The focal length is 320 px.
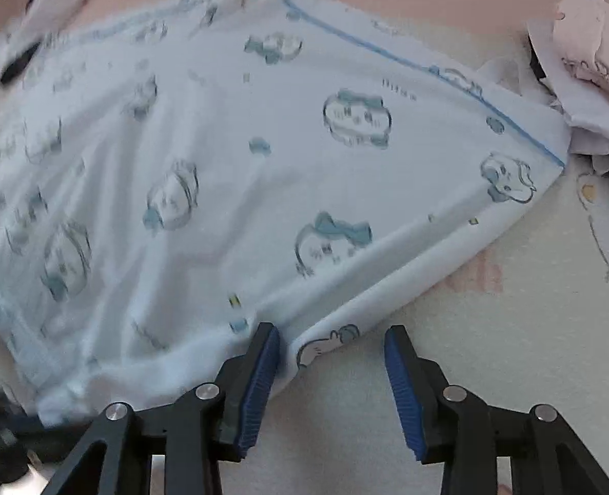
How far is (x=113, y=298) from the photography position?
125 millimetres

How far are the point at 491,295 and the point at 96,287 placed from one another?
0.588 feet

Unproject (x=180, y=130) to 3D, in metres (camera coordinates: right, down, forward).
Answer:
(-0.066, -0.062, 0.149)

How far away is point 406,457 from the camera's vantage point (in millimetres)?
97

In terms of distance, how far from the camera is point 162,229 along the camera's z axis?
13.3cm

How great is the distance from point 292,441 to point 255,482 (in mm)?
24

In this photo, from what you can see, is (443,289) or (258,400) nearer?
(258,400)

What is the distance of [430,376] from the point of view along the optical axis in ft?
0.264

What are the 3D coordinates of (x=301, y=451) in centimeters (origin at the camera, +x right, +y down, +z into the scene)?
(-0.3, 7.7, 10.1)

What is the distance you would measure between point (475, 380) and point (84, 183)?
0.211 meters

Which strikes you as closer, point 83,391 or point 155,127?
point 83,391

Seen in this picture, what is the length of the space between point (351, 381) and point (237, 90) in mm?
157

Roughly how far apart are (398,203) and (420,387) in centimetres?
7.8

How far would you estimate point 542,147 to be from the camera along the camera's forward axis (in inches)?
5.27

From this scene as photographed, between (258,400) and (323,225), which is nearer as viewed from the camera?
(258,400)

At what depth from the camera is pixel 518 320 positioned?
109 mm

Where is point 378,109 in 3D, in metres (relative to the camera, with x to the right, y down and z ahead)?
(0.037, -0.072, 0.148)

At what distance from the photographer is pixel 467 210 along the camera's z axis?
0.404ft

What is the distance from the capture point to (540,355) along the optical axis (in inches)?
4.01

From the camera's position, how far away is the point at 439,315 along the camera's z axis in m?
0.115

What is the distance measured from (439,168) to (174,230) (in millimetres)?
123
